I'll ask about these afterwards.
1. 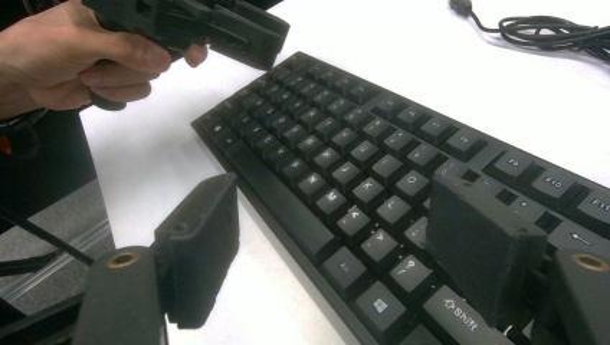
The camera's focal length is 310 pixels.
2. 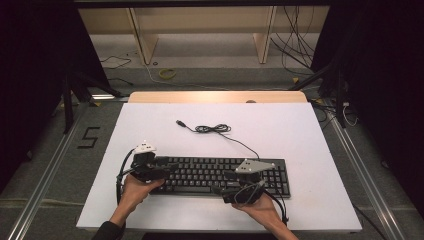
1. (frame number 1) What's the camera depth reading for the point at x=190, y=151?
0.281 m.
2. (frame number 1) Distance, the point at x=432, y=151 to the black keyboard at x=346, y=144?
0.052 m.
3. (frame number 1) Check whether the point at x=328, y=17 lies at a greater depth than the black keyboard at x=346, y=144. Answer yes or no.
Yes.
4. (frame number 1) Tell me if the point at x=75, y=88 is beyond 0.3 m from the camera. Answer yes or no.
No.
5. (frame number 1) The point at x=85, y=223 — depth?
1.217 m.
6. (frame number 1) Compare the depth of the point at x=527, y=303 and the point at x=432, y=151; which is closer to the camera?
The point at x=527, y=303.
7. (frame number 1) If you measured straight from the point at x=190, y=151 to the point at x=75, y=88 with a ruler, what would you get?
0.095 m.
